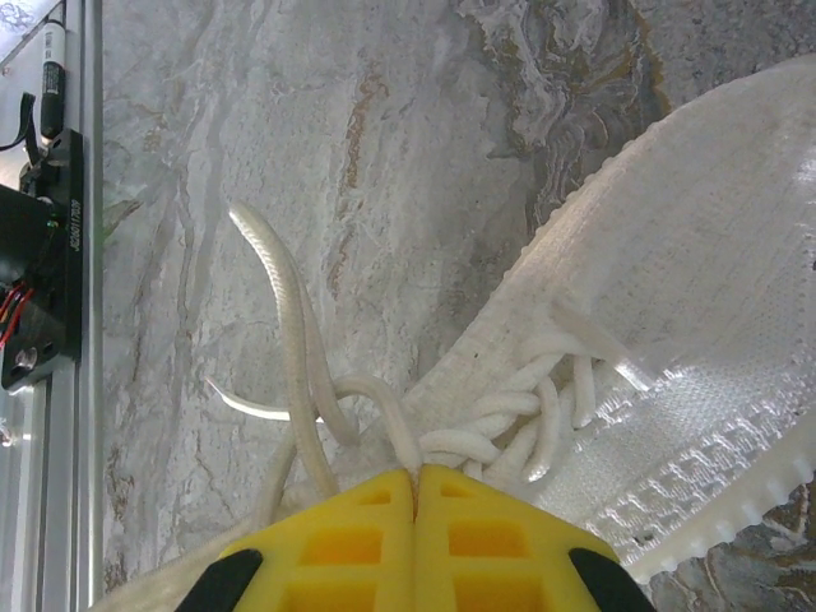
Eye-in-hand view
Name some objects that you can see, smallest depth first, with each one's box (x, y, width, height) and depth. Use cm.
1. translucent white mesh shoe: [98, 57, 718, 552]; 12.2 cm
2. black and white marker: [41, 20, 25, 120]; 43.3 cm

